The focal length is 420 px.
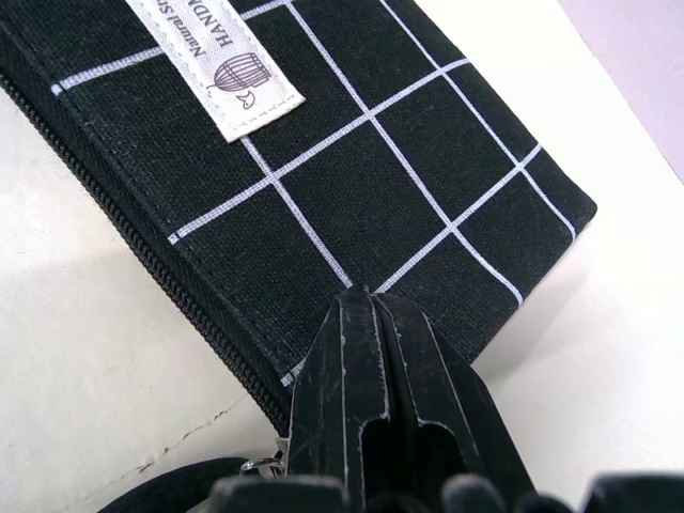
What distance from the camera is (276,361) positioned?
0.092m

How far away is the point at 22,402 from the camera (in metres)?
0.089

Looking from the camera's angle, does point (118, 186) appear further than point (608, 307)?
No

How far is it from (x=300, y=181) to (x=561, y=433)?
0.376 feet

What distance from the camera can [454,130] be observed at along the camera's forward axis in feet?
0.448

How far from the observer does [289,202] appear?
0.351 ft

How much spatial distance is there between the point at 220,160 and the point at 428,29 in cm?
9.4

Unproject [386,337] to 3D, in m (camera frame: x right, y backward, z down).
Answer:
(0.009, -0.077, 0.015)

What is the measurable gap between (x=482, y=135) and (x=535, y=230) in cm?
3.6

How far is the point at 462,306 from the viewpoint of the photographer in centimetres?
11.8

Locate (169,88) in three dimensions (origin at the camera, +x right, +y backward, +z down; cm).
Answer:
(-4.1, -10.3, -4.1)

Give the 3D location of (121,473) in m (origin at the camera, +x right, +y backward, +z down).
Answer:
(-0.047, -0.091, 0.048)

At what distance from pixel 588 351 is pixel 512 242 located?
2.20 inches

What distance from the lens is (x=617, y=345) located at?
0.157 m

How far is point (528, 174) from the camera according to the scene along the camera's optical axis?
0.143m

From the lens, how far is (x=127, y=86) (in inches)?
3.88

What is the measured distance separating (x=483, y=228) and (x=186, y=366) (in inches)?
3.64

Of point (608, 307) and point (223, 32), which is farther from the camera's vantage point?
point (608, 307)

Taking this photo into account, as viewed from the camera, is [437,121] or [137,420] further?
[437,121]

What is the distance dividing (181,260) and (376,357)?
0.165 feet

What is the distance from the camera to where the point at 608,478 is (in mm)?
49
